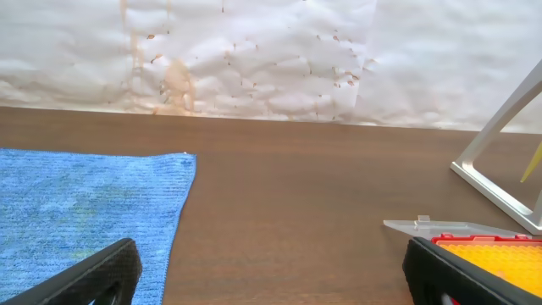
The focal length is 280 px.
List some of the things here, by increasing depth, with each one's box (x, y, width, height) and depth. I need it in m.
1. blue cloth: [0, 149, 196, 156]; 0.330 m
2. clear plastic lid: [384, 215, 139, 25]; 0.357 m
3. white metal stand: [451, 61, 91, 174]; 0.384 m

